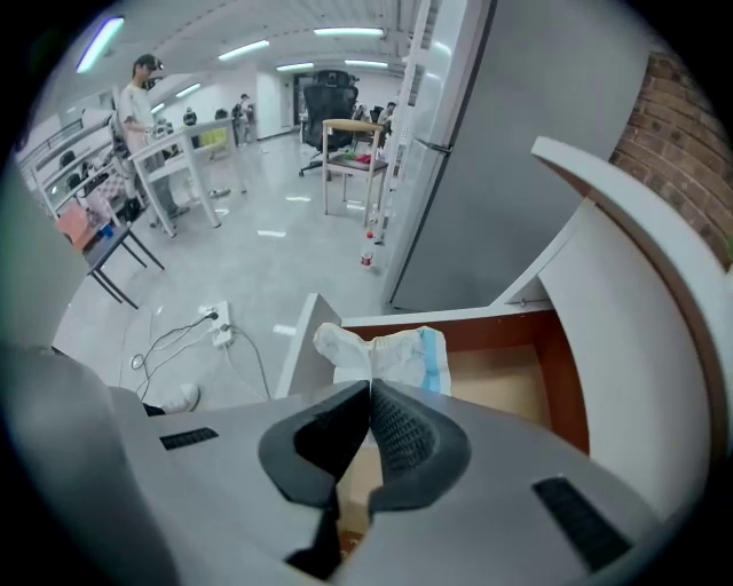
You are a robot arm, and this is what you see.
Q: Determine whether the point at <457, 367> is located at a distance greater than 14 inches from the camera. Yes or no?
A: No.
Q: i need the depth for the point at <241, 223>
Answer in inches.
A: 51.7 inches.
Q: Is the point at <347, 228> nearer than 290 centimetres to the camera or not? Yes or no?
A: Yes.
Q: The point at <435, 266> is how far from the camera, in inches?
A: 27.4 inches.
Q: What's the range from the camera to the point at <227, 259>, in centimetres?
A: 104.4 centimetres.
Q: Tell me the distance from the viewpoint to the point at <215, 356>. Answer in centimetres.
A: 66.7 centimetres.
